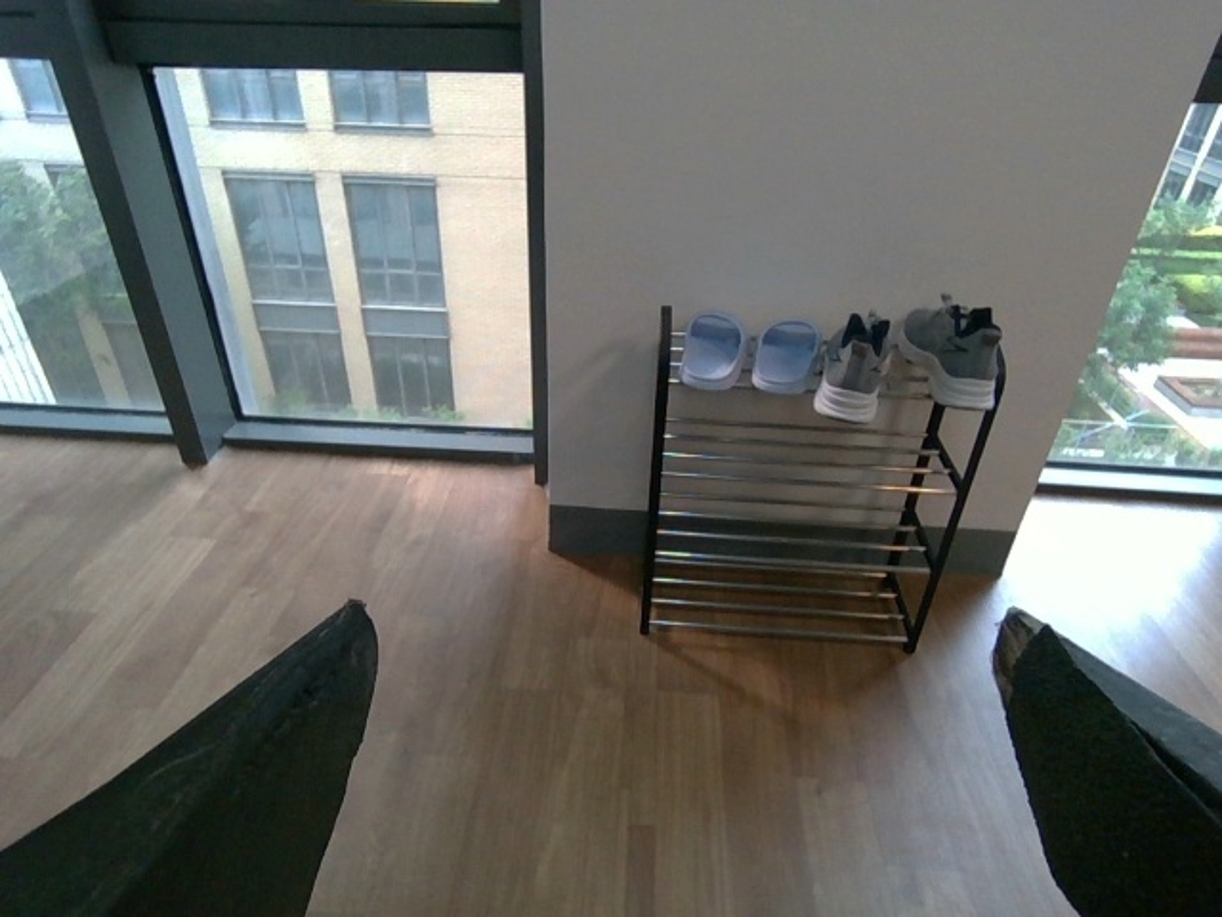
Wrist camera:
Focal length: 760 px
<question>What width must the gripper clear to close on the grey sneaker at (854, 363)? Tell me briefly.</question>
<answer>Around 84 millimetres, I'd say.</answer>
<question>How long is the grey sneaker at (854, 363) in reality? Tell me briefly.</question>
<answer>Best guess, 148 millimetres.</answer>
